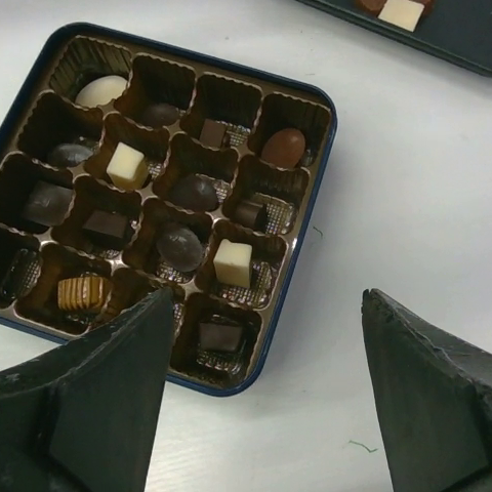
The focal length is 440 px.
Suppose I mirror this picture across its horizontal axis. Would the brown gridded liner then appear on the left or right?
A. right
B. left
B. left
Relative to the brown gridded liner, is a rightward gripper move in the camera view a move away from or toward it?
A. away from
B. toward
A. away from
